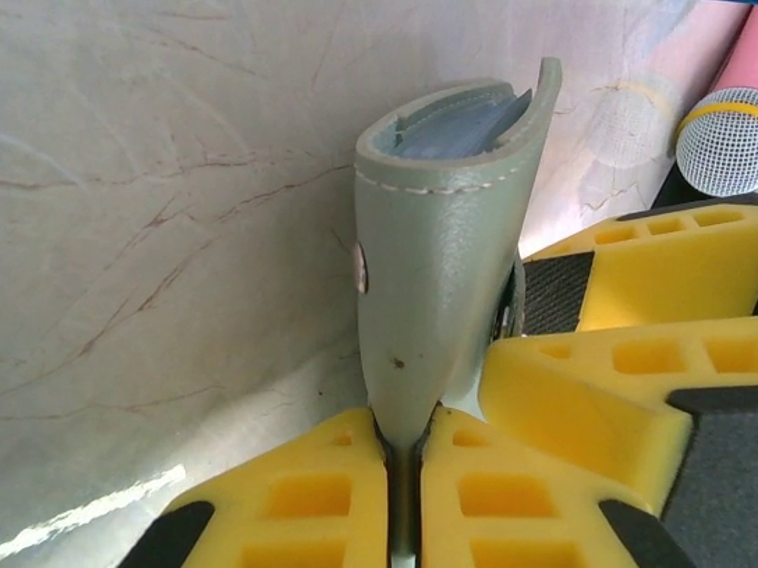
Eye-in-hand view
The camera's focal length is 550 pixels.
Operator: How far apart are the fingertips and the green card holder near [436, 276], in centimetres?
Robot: 4.0
